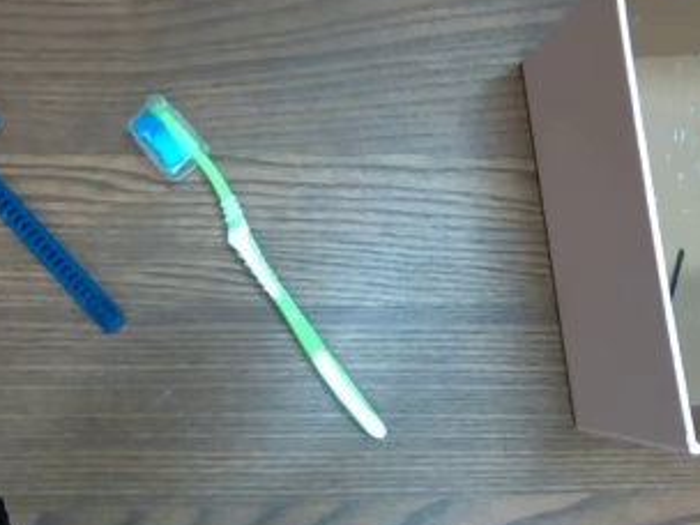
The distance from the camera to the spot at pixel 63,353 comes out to 0.337 m.
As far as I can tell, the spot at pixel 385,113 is 0.369 m from the camera.
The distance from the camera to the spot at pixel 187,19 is 0.365 m.
